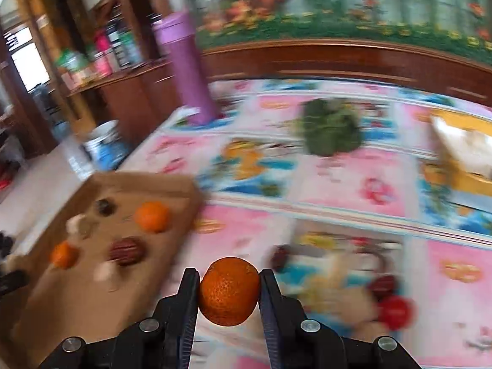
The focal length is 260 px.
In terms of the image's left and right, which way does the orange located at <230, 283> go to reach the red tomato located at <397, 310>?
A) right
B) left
A) right
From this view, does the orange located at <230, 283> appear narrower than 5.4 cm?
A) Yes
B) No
A) Yes
